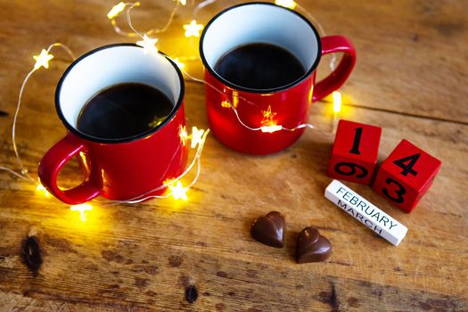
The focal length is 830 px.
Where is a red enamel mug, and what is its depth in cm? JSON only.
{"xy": [124, 152], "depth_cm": 55.1}
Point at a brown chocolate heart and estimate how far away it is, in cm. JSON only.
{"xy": [312, 246], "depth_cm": 57.5}
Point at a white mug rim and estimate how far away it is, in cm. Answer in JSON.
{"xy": [127, 138], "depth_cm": 54.2}
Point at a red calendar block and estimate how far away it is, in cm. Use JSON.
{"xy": [406, 176], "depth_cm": 58.5}
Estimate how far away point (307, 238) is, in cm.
57.9
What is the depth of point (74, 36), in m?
0.702
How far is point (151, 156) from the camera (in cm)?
56.6
